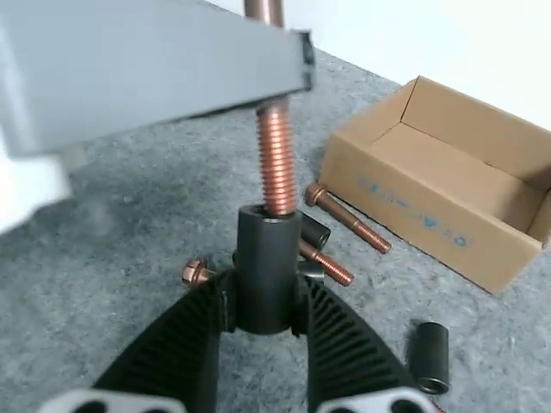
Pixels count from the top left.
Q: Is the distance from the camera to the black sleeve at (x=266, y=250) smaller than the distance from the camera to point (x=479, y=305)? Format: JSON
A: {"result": true}
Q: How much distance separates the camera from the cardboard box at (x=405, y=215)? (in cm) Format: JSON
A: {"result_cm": 26.7}
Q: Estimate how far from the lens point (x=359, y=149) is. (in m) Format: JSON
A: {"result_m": 0.265}
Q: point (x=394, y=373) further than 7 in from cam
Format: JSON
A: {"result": false}
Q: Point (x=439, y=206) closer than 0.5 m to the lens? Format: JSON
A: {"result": true}
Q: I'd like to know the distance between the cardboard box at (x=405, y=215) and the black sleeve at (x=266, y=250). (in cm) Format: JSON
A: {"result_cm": 17.8}
